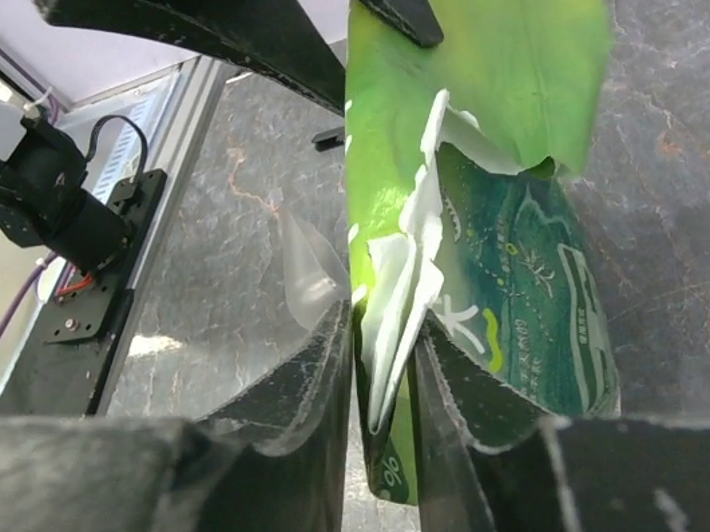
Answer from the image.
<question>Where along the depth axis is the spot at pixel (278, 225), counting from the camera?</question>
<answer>50.0 cm</answer>
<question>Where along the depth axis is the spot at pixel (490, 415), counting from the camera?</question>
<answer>7.8 cm</answer>
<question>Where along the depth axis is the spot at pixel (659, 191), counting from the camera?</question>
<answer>35.1 cm</answer>
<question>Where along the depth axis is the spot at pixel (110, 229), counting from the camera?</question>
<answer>55.1 cm</answer>
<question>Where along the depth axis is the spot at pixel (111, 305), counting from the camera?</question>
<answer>53.0 cm</answer>
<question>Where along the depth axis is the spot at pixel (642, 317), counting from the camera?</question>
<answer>31.5 cm</answer>
